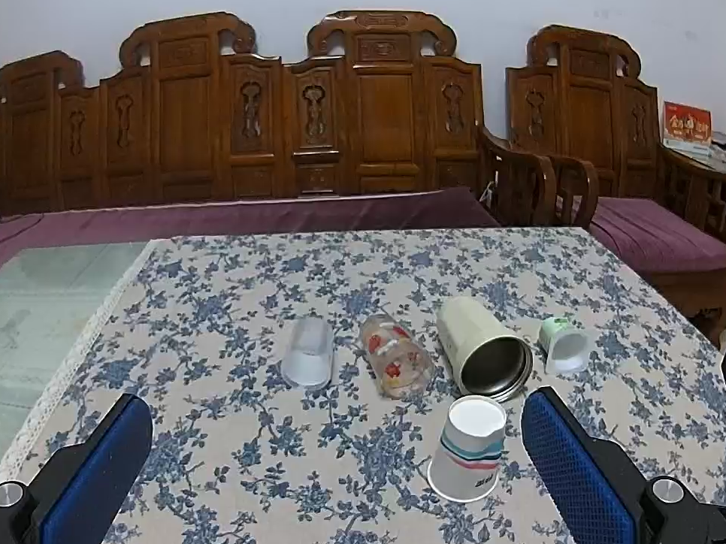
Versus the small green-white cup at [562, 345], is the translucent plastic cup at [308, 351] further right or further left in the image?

Left

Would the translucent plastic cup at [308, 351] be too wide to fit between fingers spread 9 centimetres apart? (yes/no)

No

